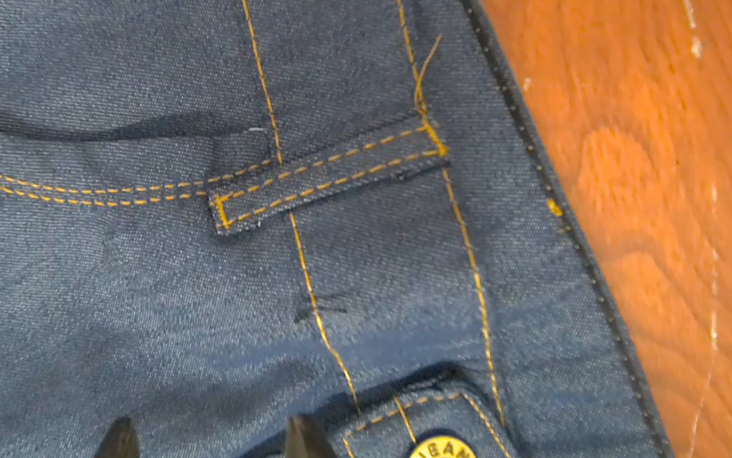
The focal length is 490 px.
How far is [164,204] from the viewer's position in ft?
0.438

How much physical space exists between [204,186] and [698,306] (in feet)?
0.446

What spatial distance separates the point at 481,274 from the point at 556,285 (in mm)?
19

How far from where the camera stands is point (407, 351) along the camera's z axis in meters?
0.147

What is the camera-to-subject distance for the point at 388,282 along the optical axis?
5.59 inches

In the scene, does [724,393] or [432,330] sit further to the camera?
[724,393]

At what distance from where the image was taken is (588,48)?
5.66 inches

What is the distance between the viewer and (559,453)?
0.163 meters

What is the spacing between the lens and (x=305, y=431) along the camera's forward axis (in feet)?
0.324

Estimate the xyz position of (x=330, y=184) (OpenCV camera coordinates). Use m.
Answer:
(-0.011, -0.012, 0.138)

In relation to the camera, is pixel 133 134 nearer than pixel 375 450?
Yes

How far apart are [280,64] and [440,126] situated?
4.5 cm

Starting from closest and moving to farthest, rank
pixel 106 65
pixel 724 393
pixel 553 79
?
pixel 106 65 < pixel 553 79 < pixel 724 393

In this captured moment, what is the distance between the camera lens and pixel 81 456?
0.461ft

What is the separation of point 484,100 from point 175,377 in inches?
4.40

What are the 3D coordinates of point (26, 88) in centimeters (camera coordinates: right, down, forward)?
(-9.8, -3.8, 12.1)

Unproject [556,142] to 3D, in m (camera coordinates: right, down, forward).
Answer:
(0.047, -0.023, 0.149)

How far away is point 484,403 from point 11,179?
5.80 inches

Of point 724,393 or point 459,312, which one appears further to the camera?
point 724,393

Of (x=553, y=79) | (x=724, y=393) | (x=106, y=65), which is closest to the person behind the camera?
(x=106, y=65)

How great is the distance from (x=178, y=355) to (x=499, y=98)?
11.0cm

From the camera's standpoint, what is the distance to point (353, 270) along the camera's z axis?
14.1 cm

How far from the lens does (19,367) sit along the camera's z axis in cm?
13.5
